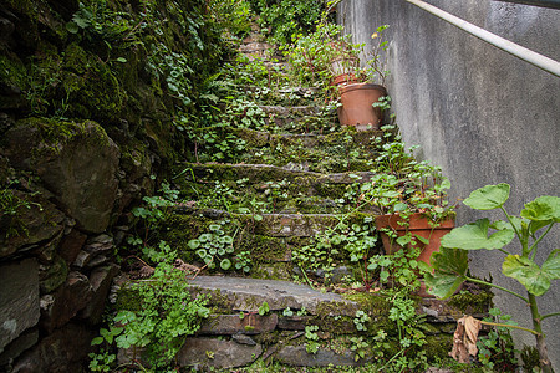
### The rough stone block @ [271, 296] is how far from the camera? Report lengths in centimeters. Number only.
114.5

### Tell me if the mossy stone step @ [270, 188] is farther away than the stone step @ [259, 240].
Yes

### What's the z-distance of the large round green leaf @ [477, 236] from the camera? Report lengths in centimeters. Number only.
86.1

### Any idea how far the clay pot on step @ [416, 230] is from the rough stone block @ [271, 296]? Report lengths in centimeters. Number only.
57.7

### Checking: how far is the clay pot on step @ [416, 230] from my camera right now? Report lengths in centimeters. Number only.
130.7

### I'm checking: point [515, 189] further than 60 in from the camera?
No

